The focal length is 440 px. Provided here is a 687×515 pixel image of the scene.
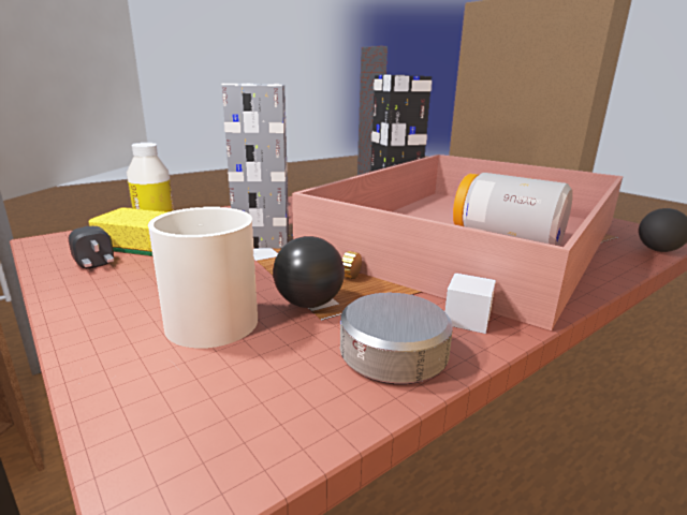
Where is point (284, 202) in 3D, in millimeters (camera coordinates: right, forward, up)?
(-71, 540, 67)

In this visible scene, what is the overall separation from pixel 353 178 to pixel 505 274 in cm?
27.7

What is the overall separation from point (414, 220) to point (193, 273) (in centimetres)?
21.5

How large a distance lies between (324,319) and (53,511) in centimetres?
111.8

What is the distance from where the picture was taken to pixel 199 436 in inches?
10.53

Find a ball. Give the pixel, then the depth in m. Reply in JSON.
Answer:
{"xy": [308, 271], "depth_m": 0.380}

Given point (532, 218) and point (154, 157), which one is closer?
point (532, 218)

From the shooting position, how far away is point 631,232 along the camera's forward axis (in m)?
0.659

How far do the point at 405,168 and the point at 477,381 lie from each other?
18.31 inches

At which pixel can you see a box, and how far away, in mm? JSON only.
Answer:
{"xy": [399, 119], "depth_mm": 753}

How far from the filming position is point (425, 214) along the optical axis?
712 millimetres

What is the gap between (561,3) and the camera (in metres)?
1.555

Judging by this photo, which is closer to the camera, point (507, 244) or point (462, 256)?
point (507, 244)

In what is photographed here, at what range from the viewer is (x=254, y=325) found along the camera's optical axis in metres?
0.384

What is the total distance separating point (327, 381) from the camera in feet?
1.045

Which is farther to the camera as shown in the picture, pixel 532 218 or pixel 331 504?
pixel 532 218

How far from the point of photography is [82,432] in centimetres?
26.8

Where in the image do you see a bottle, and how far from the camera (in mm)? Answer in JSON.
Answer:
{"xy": [149, 180], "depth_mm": 586}

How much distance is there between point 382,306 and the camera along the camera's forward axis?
0.352 metres

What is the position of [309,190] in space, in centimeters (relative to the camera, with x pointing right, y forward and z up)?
(-4.1, 53.8, 8.1)
